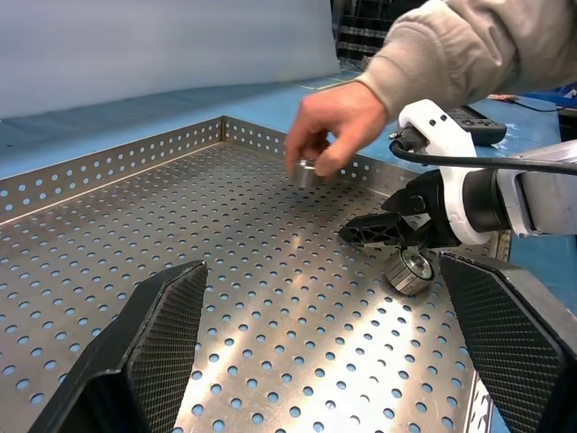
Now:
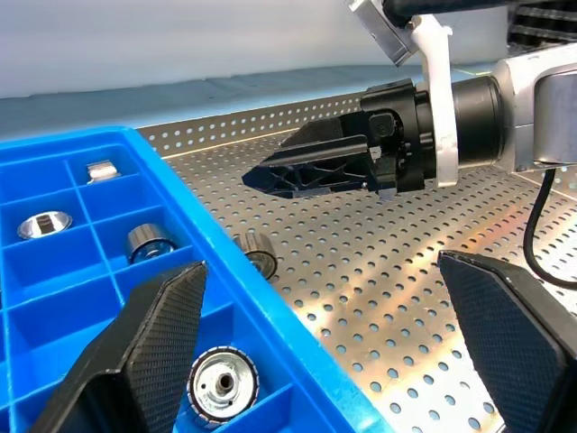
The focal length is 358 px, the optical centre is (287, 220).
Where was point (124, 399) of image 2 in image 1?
on the gripper
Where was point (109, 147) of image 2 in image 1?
out of view
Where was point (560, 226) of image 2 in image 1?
hidden
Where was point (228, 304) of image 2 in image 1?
out of view
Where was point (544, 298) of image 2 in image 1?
on the gripper
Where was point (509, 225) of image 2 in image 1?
hidden
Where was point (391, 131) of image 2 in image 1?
moved
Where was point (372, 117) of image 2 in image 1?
moved
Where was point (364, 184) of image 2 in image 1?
moved
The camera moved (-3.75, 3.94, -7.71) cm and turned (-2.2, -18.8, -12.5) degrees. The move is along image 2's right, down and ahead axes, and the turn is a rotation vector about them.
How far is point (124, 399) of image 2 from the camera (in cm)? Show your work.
In image 1: it moves with the camera, so can't triangulate
Depth by eye ≈ 6.1 cm
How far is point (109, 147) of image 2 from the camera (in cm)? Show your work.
In image 1: out of view, so can't triangulate
Depth by eye ≈ 30.7 cm
